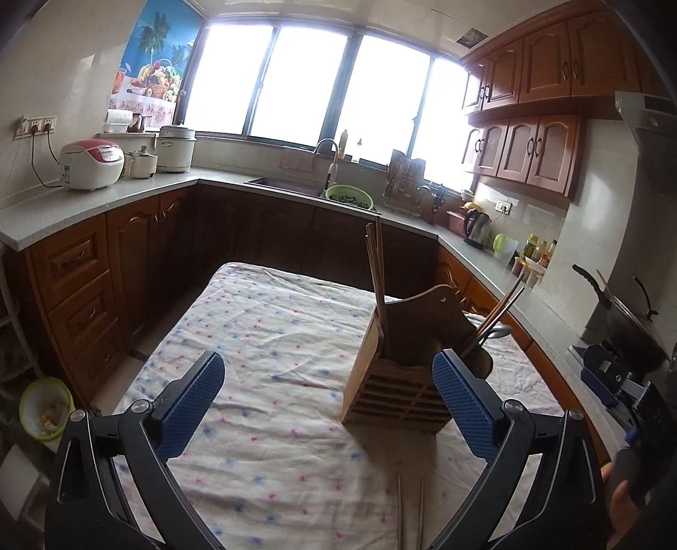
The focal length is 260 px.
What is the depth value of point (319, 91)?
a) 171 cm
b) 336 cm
a
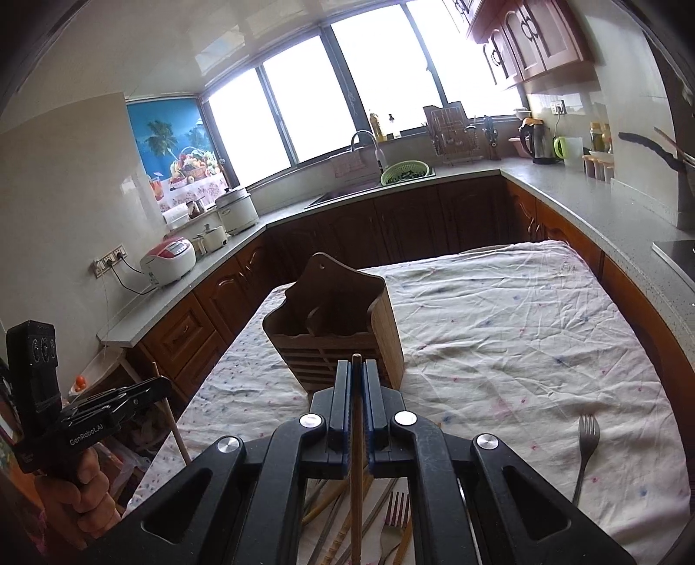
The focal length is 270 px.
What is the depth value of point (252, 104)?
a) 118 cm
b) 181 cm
b
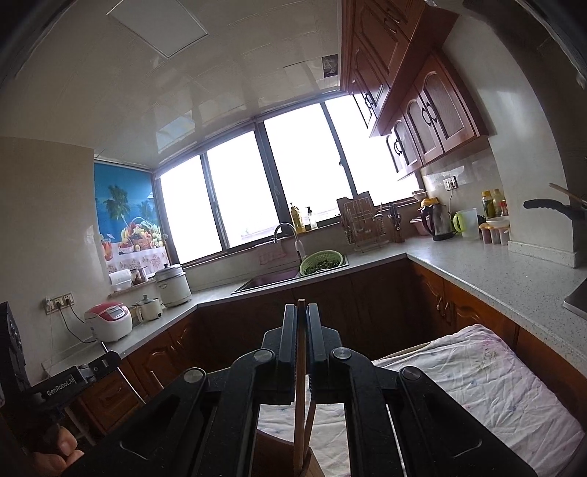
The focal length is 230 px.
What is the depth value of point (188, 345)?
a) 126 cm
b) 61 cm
a
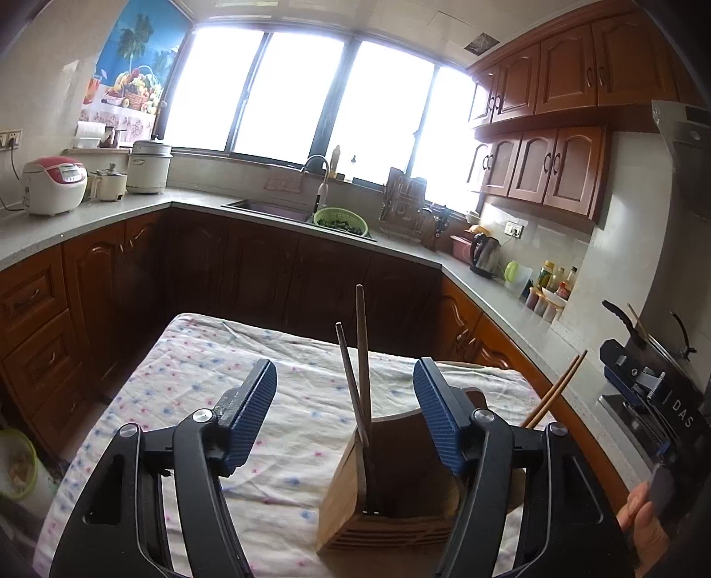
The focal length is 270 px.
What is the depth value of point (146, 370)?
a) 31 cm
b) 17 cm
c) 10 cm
a
